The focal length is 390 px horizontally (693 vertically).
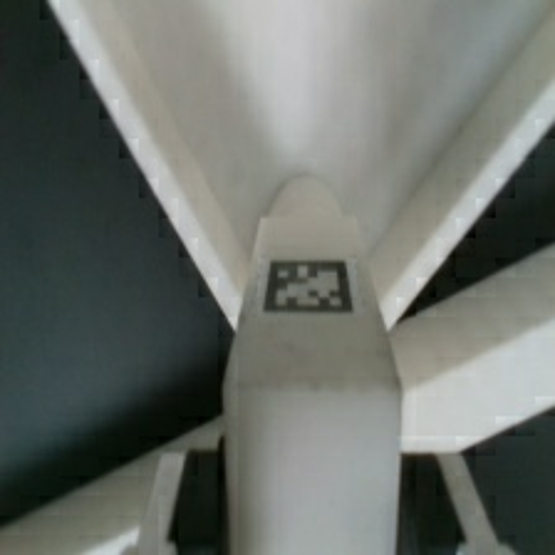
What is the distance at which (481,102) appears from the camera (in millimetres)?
152

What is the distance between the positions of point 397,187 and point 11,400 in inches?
7.05

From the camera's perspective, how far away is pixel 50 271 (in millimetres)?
166

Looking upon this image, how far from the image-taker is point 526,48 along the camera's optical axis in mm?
148

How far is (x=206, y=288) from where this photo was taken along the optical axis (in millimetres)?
167

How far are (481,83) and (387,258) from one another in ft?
0.168

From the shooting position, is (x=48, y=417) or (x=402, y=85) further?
(x=48, y=417)

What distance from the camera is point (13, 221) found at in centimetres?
16.2

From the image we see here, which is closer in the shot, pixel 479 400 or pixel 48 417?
pixel 479 400

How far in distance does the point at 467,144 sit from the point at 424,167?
16mm

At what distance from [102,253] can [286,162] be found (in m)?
0.080

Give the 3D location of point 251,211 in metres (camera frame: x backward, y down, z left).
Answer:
(-0.161, -0.014, 0.012)

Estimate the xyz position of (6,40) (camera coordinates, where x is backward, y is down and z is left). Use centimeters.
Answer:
(-14.8, -4.9, 10.4)

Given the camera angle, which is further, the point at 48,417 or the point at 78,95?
the point at 48,417

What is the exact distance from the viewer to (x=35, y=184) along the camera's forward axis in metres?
0.159

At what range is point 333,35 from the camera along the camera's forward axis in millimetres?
147

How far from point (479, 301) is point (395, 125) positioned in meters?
0.055

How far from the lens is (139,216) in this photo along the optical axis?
16.1cm

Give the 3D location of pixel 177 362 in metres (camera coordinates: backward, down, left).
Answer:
(-0.174, 0.022, 0.046)

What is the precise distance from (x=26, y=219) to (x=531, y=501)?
0.241 meters

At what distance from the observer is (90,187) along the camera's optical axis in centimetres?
15.9
